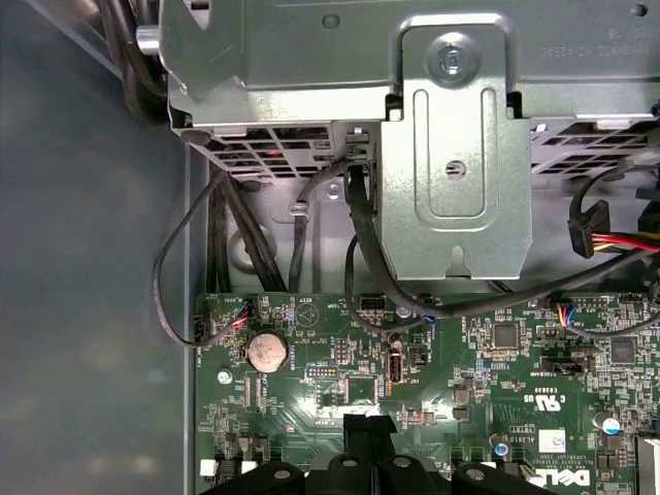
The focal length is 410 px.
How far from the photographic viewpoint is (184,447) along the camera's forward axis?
0.686ft

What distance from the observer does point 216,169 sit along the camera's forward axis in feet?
0.696

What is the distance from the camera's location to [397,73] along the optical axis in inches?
5.33

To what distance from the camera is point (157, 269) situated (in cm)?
17.9

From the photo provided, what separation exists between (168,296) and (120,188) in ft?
0.196

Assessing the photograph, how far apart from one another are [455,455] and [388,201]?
14.9 centimetres

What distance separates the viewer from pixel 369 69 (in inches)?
5.32

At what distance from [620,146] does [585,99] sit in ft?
0.162

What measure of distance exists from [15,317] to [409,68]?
136 mm

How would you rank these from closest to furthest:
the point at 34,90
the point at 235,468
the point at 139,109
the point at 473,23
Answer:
1. the point at 34,90
2. the point at 473,23
3. the point at 139,109
4. the point at 235,468

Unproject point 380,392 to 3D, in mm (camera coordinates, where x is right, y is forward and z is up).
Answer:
(26, 211, -72)

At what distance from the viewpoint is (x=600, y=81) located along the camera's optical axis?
0.132 metres

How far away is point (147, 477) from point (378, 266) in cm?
13.6

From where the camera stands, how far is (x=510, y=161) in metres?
0.131

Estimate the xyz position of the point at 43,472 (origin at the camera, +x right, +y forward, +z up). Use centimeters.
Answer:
(-8.1, 11.5, -6.2)

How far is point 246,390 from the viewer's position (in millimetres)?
215

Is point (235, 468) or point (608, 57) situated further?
point (235, 468)

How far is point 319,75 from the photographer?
0.136 metres

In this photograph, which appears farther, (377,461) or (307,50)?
(307,50)

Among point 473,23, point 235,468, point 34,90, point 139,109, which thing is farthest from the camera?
point 235,468

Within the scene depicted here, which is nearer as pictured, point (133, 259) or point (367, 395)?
point (133, 259)

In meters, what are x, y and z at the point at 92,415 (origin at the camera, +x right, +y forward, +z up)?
(-0.080, 0.136, -0.055)

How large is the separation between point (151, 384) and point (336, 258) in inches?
4.38
